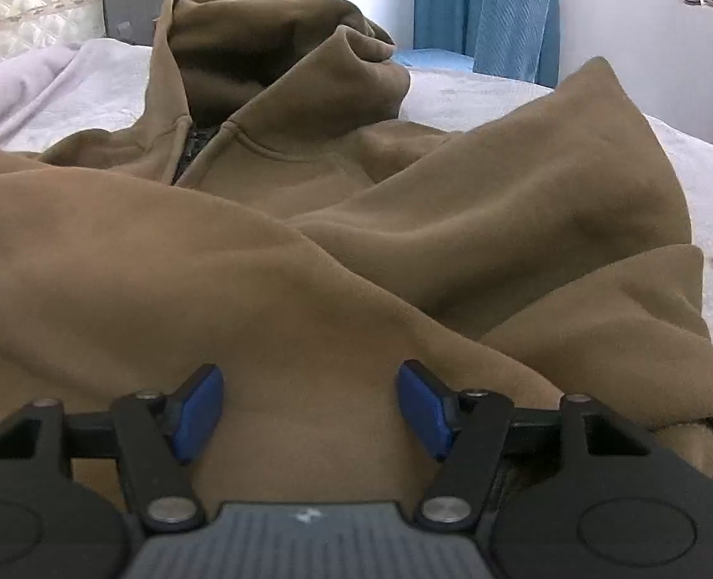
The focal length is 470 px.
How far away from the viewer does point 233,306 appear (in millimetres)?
127

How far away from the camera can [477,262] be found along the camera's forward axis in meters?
0.17

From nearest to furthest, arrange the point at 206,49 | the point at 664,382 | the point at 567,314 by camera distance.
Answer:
the point at 664,382
the point at 567,314
the point at 206,49

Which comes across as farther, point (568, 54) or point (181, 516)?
point (568, 54)

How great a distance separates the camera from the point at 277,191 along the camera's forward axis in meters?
0.29

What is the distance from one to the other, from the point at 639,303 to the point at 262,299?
0.12m

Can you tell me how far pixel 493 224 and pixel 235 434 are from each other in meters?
0.12

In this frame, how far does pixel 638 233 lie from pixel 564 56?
2019 mm

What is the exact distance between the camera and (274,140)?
31.8 cm

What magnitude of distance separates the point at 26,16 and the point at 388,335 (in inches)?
43.50

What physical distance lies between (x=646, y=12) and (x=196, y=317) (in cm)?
221.6

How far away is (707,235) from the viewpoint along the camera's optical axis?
24.8cm

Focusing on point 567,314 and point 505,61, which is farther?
point 505,61

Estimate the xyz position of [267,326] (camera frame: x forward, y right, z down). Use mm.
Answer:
(127, -24, 10)

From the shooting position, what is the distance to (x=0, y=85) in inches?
17.44

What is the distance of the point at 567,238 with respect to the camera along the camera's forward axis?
16.8 centimetres

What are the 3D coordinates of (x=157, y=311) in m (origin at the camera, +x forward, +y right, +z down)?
(0.124, -0.056, 0.007)

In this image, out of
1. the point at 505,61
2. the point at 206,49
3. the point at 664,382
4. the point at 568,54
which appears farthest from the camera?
the point at 568,54

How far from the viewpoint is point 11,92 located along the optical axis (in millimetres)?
459

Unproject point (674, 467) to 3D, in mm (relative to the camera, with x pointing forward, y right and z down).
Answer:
(61, 54, 30)

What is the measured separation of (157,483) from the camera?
0.205ft

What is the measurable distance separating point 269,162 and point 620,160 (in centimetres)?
22.2

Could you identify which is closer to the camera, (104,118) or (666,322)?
(666,322)
